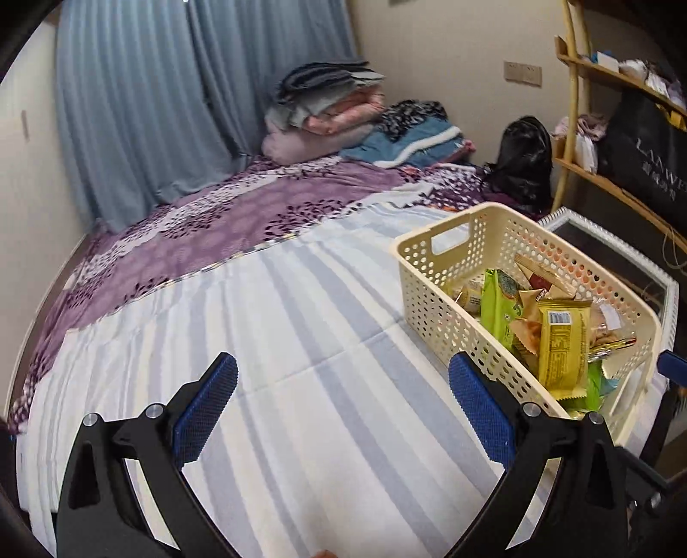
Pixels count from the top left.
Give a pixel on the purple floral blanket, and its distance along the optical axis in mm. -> (x=241, y=223), 827 millimetres
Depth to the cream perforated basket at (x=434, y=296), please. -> 219 millimetres
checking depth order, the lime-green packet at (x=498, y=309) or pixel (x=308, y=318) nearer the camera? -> The lime-green packet at (x=498, y=309)
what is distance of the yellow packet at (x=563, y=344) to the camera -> 137 millimetres
